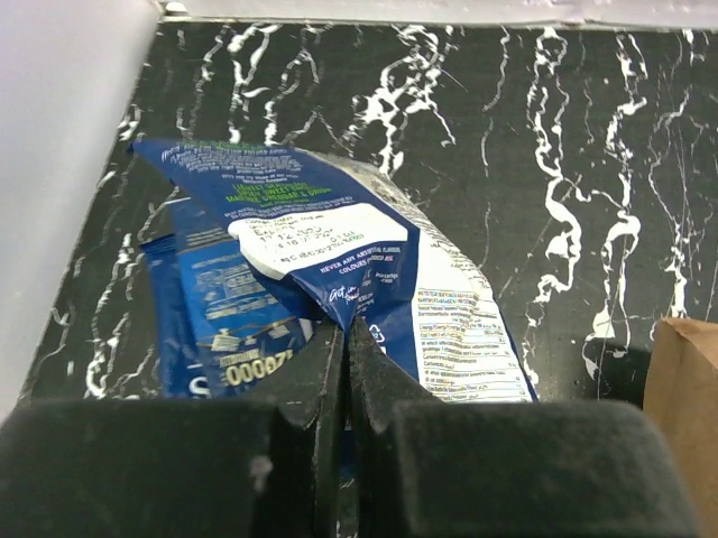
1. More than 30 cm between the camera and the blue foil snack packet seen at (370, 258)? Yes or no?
no
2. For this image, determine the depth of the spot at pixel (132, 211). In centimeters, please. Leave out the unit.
37.8
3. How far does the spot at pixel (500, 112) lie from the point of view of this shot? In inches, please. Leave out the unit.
13.9
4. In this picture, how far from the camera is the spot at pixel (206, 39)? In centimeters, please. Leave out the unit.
42.6
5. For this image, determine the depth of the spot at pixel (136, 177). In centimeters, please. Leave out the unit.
38.8
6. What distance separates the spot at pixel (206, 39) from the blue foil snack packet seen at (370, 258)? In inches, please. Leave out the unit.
15.4
